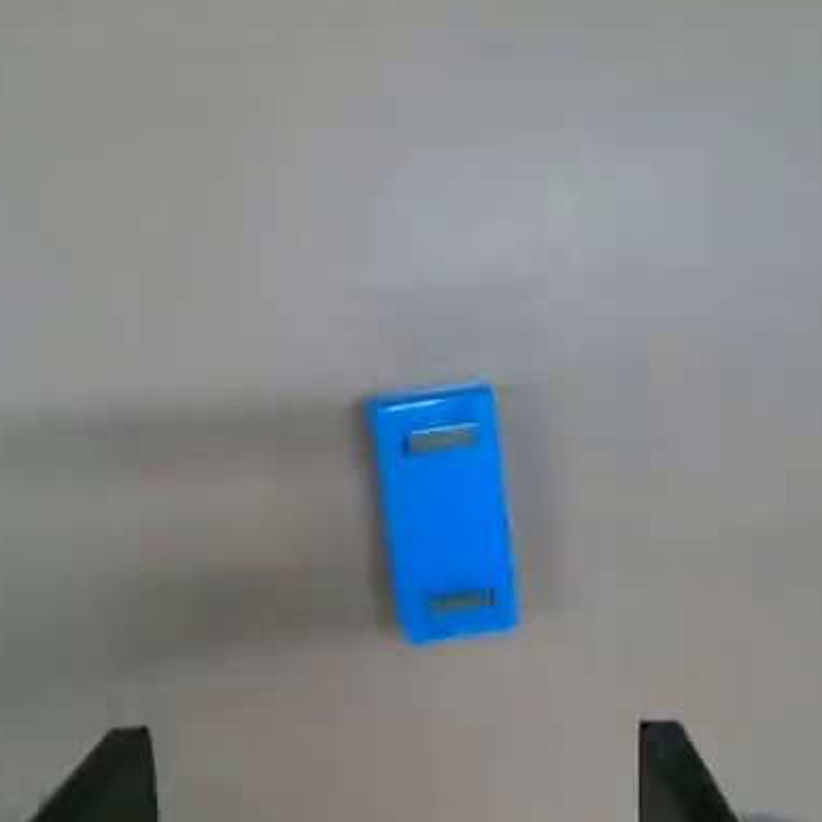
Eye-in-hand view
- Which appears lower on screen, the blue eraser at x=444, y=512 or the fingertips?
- the fingertips
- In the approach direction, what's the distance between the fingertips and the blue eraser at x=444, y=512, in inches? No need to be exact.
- 8 in
